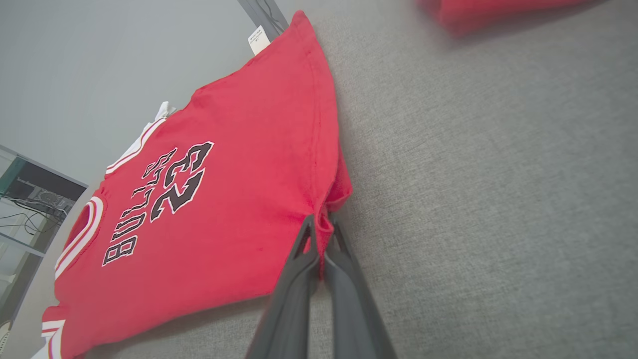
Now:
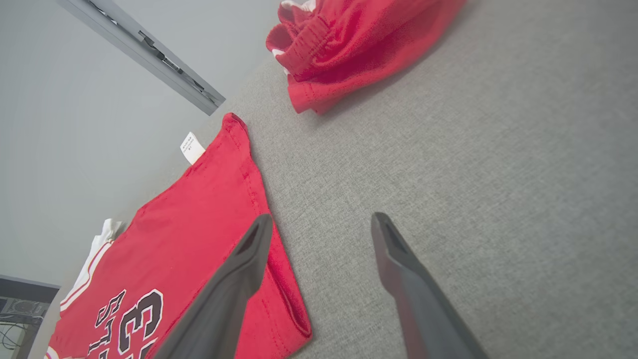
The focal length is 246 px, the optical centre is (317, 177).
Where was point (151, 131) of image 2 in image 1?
[204, 42]
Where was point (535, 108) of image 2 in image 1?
out of view
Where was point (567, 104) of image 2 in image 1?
out of view
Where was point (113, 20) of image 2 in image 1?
out of view
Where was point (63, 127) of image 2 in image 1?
[118, 16]
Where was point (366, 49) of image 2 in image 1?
out of view
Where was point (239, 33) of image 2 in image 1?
out of view
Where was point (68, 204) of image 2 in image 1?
[109, 100]
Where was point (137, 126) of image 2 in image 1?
[191, 33]
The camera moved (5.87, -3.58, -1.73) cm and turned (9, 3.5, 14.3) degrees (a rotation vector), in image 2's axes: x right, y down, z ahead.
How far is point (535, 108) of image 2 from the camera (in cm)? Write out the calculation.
Match in image 1: out of view, so can't triangulate
Depth: about 11.0 cm
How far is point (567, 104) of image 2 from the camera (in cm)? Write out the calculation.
Match in image 1: out of view, so can't triangulate
Depth: about 10.3 cm
